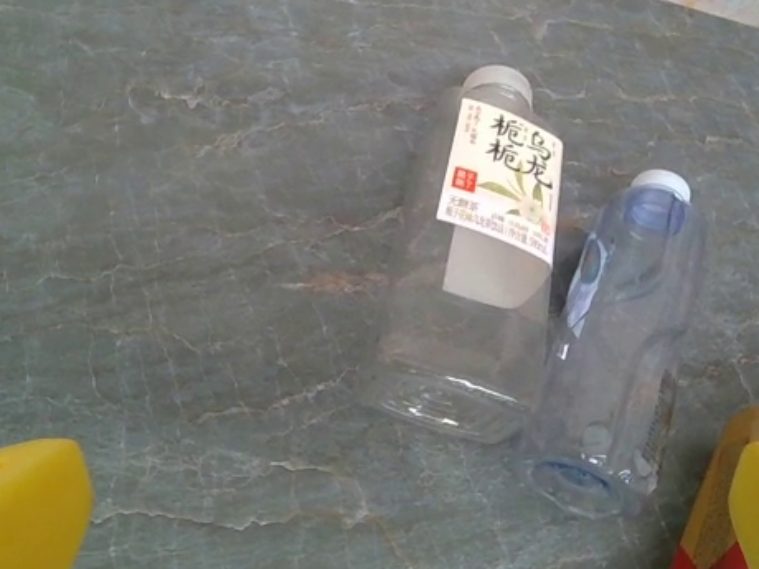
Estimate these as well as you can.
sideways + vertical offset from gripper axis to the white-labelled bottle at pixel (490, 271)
3.3 cm right, then 5.9 cm down.
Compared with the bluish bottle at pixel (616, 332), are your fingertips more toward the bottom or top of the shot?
Bottom.
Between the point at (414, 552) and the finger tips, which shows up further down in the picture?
The point at (414, 552).
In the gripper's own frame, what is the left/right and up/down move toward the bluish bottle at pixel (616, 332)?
8.7 cm right, then 8.5 cm down.
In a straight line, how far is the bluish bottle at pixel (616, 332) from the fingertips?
20.0 cm.
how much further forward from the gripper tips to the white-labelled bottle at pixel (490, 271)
16.6 cm.
